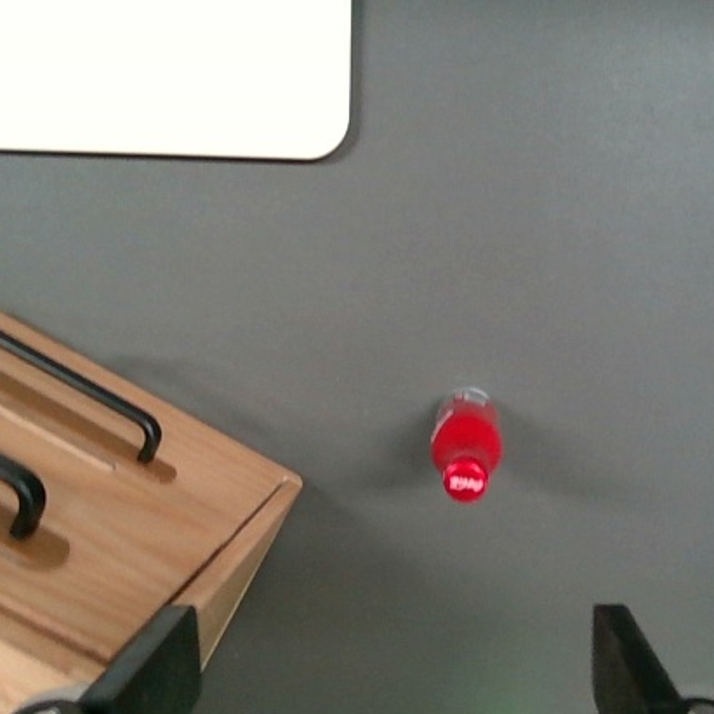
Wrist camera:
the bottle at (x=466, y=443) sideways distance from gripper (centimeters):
right: 3
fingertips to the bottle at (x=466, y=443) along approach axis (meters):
0.29
